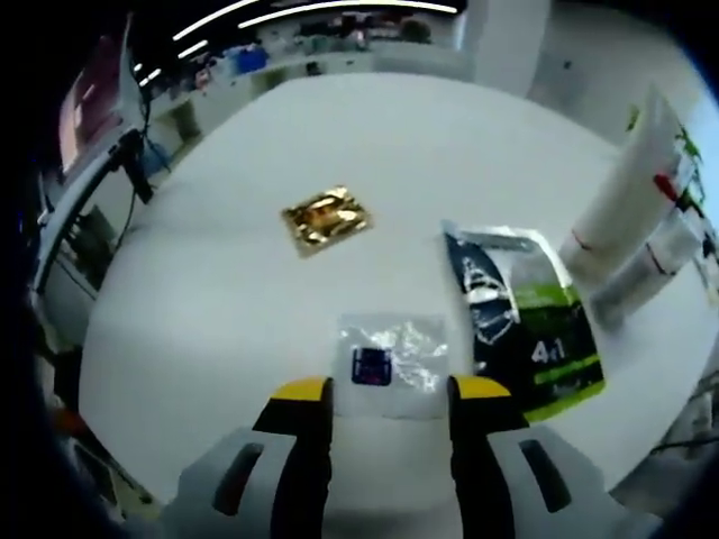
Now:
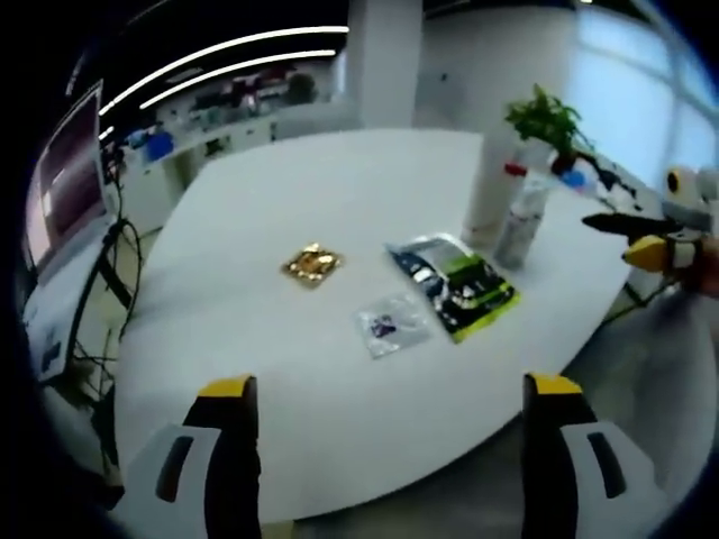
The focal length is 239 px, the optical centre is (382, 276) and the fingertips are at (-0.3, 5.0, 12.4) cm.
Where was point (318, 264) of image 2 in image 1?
[334, 220]
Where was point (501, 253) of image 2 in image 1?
[609, 301]
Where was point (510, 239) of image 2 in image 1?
[631, 288]
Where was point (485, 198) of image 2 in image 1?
[618, 205]
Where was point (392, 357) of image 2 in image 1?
[365, 420]
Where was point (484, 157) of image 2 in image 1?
[636, 149]
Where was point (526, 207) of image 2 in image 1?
[671, 252]
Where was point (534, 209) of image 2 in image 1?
[679, 262]
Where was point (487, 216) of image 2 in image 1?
[610, 233]
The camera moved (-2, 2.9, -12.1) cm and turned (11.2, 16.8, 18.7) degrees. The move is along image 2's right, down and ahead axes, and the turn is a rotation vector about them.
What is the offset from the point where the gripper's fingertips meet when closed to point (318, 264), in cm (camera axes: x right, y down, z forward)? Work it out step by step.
In image 1: (334, 220)
Lens distortion: small
Corrected for the turn = (334, 220) rotated by (-11.2, -16.8, -18.7) degrees = (247, 296)
Disparity in x = 247 - 318 = -71 px
Pixels from centre = 247 - 382 = -135 px
Depth = (focal length * move right - pixels from centre * move ahead) / disparity = (239 * (-2) - (-135) * (-12.1)) / (-71) = (-478 - 1633.5) / (-71) = -2111.5 / (-71) = 29.7 cm
Right of the camera = (x - centre x) * depth / focal length = (318 - 382) * 29.7 / 239 = -8.0 cm
Down from the camera = (y - centre y) * depth / focal length = (264 - 276) * 29.7 / 239 = -1.5 cm
From the fingertips = (right, down, depth) - fingertips = (-8.0, -1.5, 29.7) - (-0.3, 5.0, 12.4) = (-7.7, -6.5, 17.3) cm
If I closed now, would that point be between the fingertips? no
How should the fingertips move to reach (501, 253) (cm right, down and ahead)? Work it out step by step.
In image 1: (609, 301)
Lens distortion: too large to triangulate
Depth by eye ≈ 30.0 cm
Right of the camera ≈ 16.4 cm
Down from the camera ≈ -3.2 cm
From the fingertips = (right, down, depth) - fingertips = (16.4, -3.2, 30.0) - (-0.3, 5.0, 12.4) = (16.7, -8.2, 17.6) cm
If I closed now, would that point be between the fingertips? no
